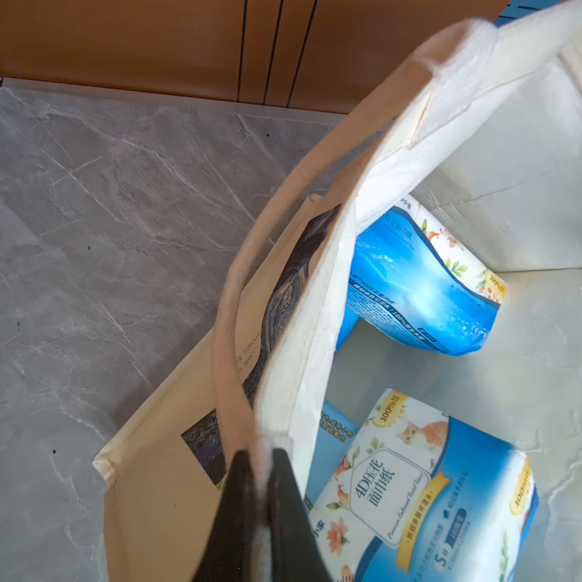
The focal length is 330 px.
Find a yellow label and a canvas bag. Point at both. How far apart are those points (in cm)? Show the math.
Yellow label: pixel (517, 504), depth ≈ 18.5 cm
Canvas bag: pixel (544, 140), depth ≈ 18.5 cm
Difference across the image ≈ 19.1 cm
Depth difference = 18.5 - 18.5 = 0.0 cm
Total distance = √(difference across the image² + depth difference²) = √(19.1² + 0.0²) = 19.1 cm
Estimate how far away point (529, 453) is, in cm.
22.9
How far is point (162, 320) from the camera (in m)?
0.374
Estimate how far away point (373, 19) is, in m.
0.366
